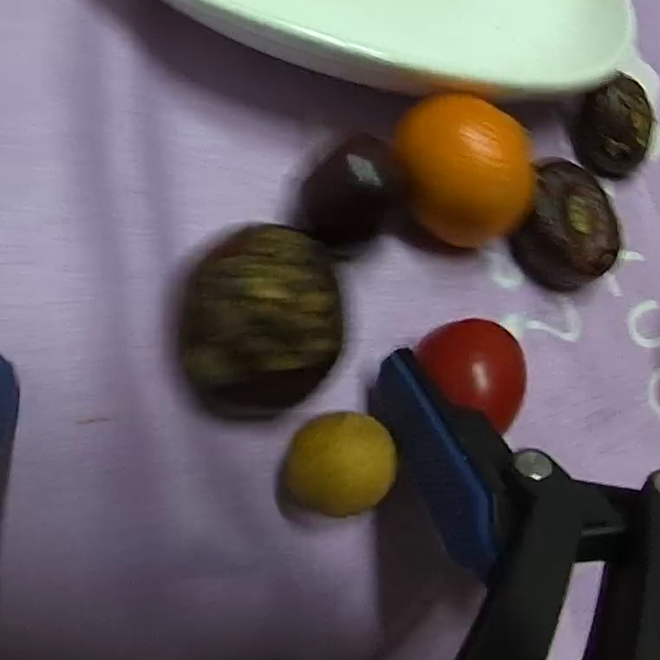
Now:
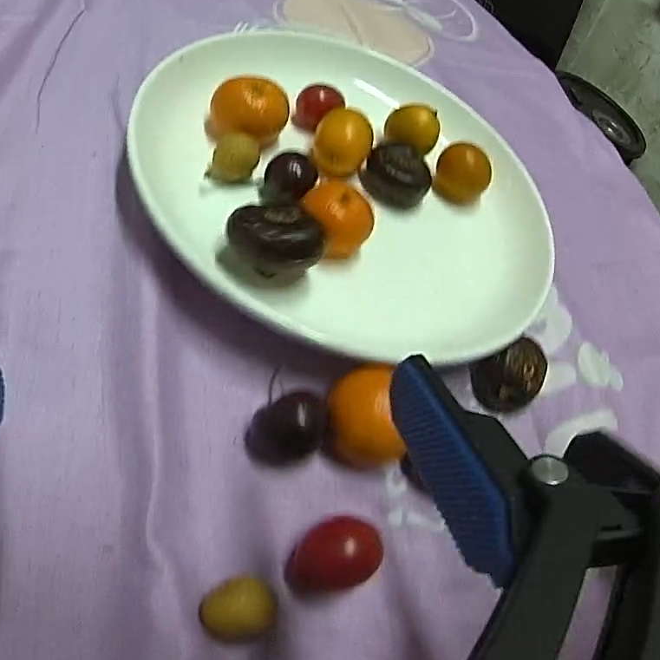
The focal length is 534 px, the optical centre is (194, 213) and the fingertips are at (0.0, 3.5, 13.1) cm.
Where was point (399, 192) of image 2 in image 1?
out of view
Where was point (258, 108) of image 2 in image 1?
out of view
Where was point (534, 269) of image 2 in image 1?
[608, 7]
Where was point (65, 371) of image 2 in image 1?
[16, 169]
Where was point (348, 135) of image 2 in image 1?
out of view
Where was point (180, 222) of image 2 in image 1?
out of view
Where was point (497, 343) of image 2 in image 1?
[592, 73]
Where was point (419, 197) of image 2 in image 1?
out of view
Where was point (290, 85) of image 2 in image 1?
out of view
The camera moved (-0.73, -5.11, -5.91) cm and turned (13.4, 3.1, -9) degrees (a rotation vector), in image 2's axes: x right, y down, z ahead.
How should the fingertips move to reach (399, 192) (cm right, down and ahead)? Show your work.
Same point in image 1: out of view, so can't triangulate
Depth ≈ 28.7 cm
Right of the camera ≈ 11.6 cm
Down from the camera ≈ -1.2 cm
From the fingertips = (right, down, depth) − fingertips = (11.6, -1.2, 28.7) − (0.0, 3.5, 13.1) = (11.6, -4.7, 15.6) cm
Is that point where the fingertips would close? no
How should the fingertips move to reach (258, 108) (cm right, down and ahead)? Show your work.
Same point in image 1: out of view, so can't triangulate
Depth ≈ 28.9 cm
Right of the camera = (x − centre x) × depth ÷ focal length = (258 − 194) × 28.9 ÷ 534 = 3.5 cm
Down from the camera = (y − centre y) × depth ÷ focal length = (108 − 213) × 28.9 ÷ 534 = -5.7 cm
From the fingertips = (right, down, depth) − fingertips = (3.5, -5.7, 28.9) − (0.0, 3.5, 13.1) = (3.5, -9.2, 15.8) cm
Is that point where the fingertips would close? no
